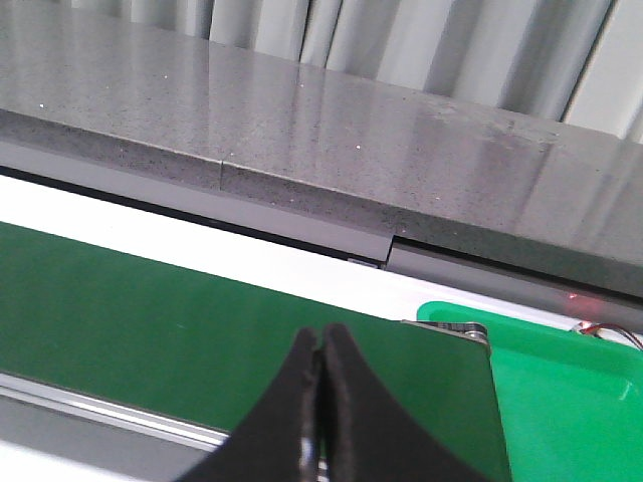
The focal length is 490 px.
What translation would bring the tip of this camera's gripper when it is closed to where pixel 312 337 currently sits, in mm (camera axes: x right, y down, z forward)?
(-4, -9, -12)

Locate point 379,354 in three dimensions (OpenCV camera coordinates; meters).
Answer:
(0.048, 0.099, 0.392)

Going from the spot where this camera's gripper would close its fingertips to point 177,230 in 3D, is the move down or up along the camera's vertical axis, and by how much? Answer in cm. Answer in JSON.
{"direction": "up", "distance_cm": 3.1}

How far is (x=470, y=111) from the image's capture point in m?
1.022

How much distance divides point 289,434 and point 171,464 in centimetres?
30.6

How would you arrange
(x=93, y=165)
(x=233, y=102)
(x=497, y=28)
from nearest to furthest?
(x=93, y=165) < (x=233, y=102) < (x=497, y=28)

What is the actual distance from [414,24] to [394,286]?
2.218 feet

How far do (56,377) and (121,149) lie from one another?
0.343 metres

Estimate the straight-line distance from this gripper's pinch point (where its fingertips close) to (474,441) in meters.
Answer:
0.269

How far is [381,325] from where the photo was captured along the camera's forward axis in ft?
1.383

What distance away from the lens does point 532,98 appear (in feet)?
3.631

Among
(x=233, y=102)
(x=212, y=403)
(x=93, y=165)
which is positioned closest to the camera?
(x=212, y=403)

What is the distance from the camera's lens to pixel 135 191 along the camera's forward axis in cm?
63.1

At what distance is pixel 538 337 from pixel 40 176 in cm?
62.8

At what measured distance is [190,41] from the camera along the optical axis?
1073 mm

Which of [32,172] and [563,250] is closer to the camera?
[563,250]

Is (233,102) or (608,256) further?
(233,102)

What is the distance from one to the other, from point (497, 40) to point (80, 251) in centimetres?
93.1

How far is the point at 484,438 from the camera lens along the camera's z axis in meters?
0.342

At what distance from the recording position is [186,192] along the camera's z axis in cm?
61.8

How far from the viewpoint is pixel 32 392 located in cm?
31.8

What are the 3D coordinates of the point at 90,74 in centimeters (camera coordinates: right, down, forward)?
(-34.4, -23.4, 75.5)

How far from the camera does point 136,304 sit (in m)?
0.389

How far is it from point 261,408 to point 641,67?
1.196 m

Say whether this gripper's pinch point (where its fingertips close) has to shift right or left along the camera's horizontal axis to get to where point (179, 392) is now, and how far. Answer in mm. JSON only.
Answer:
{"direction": "left", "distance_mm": 94}

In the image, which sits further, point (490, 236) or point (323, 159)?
point (323, 159)

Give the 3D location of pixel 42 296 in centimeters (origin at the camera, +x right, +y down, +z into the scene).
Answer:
(-20.8, 5.1, 37.8)
